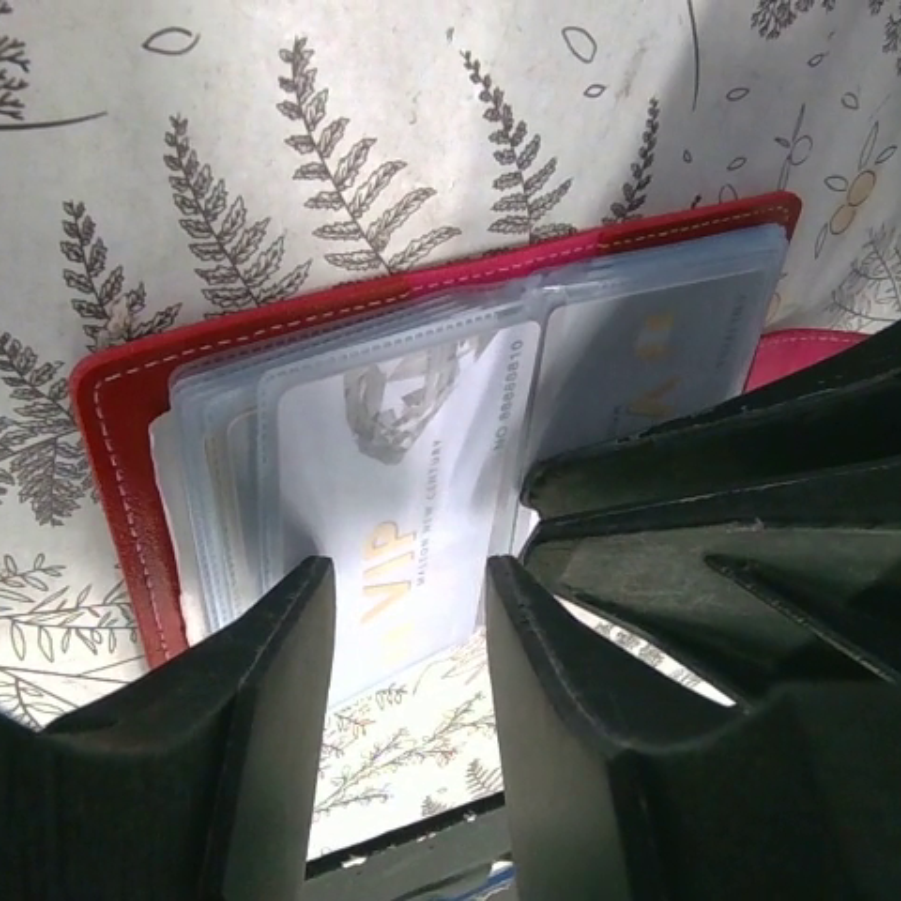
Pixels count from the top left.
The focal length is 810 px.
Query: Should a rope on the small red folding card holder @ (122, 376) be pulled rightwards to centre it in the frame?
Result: Yes
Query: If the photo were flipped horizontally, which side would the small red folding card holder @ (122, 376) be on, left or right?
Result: Right
